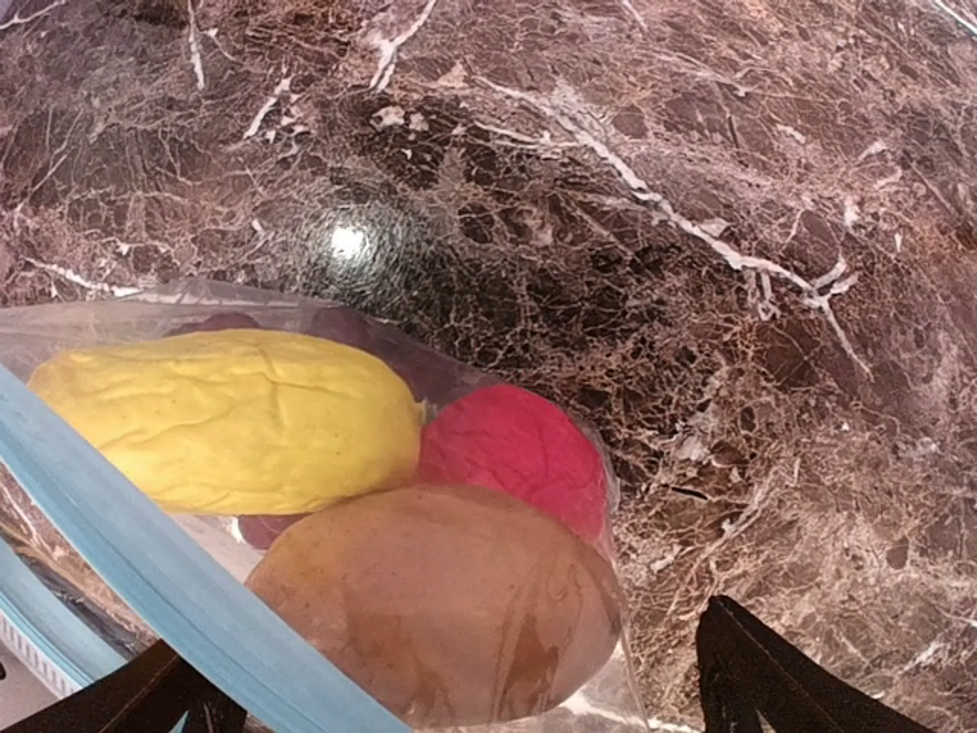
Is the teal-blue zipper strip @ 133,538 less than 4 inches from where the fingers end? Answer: Yes.
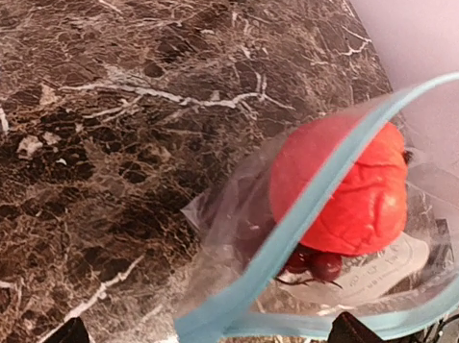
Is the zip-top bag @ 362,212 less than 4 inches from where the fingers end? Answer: Yes.
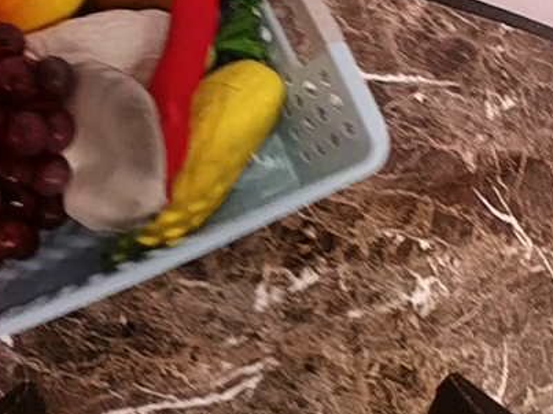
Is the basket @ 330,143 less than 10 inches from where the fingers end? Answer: Yes.
